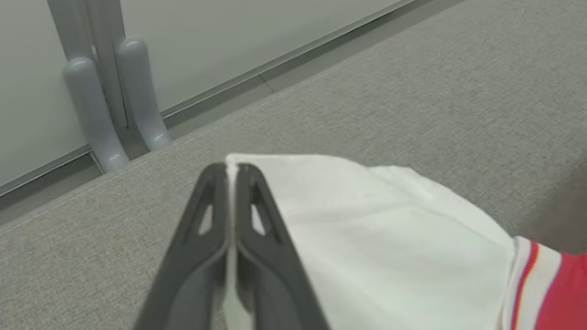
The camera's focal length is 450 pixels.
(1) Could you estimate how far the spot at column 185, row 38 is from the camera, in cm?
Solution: 58.9
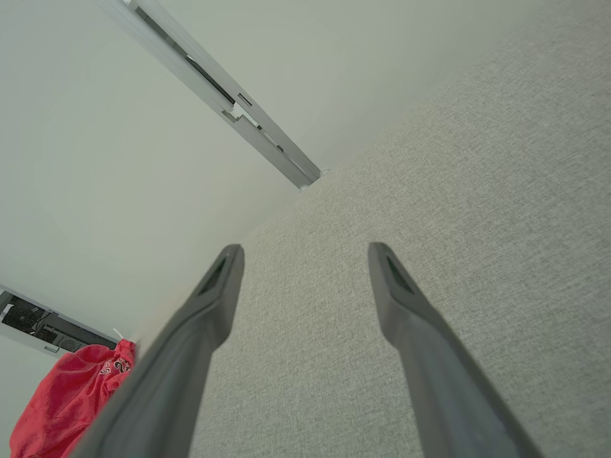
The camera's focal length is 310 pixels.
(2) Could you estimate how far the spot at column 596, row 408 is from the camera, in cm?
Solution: 13.2
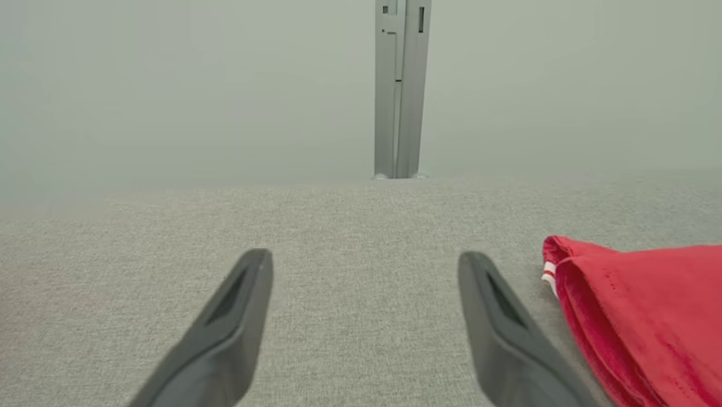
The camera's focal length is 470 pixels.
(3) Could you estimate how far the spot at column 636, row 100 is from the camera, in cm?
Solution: 81.5
